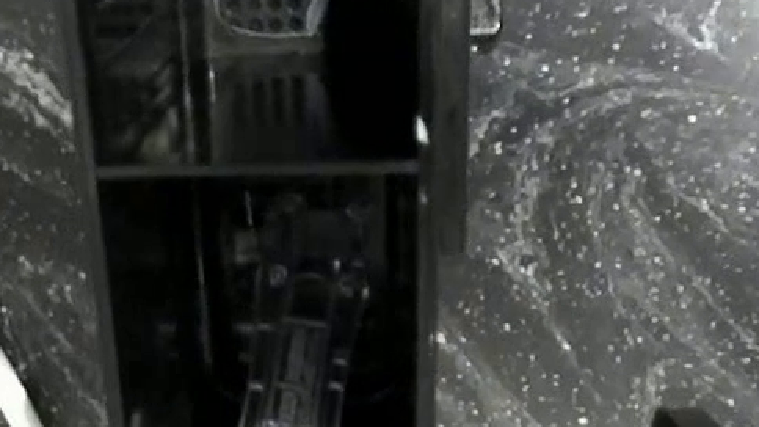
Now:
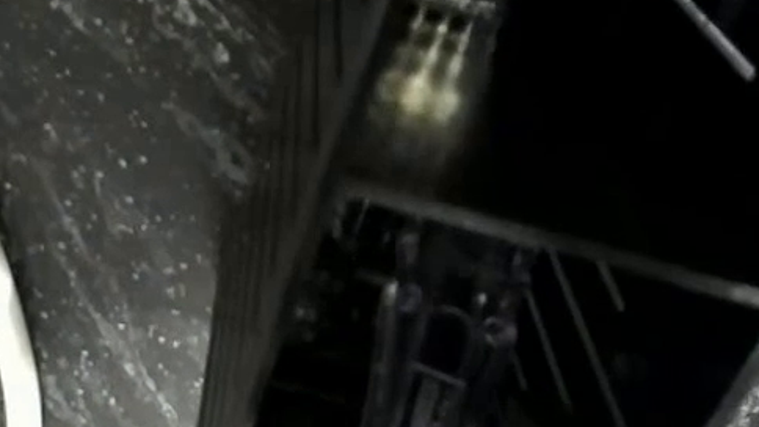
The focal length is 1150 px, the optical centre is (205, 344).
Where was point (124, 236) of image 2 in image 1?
[97, 332]
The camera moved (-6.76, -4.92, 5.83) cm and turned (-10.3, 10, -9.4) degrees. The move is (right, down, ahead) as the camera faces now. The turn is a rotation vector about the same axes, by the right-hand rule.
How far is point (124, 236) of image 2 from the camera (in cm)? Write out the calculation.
In image 1: (97, 332)
Lens distortion: small
Corrected for the turn = (97, 332) rotated by (10.3, -10, 9.4) degrees = (-94, 83)
Parallax in x = -94 - 124 = -218 px
Pixels from centre = -94 - 205 = -299 px
Depth = (focal length · move right - pixels from centre · move ahead) / parallax = (1150 · (-6.76) - (-299) · 5.83) / (-218) = (-7774 - (-1743.17)) / (-218) = -6030.83 / (-218) = 27.7 cm
